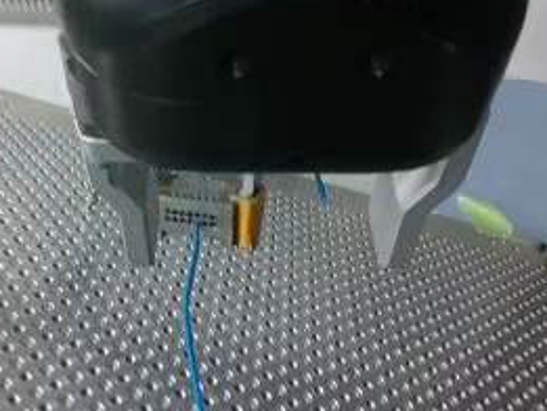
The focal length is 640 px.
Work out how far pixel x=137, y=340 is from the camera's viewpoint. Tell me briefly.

Looks like 18.3 in.

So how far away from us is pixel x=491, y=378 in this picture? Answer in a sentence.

The camera is 22.1 in from pixel x=491, y=378.

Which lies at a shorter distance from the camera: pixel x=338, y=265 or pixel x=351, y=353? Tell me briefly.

Pixel x=351, y=353, it seems.

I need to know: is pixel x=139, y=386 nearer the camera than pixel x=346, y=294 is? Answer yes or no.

yes

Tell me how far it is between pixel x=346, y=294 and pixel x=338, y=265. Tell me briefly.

About 1.9 in apart.

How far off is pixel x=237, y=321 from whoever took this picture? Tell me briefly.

Approximately 20.3 in.

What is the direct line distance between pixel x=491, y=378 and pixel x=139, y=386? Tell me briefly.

Looks like 12.1 in.

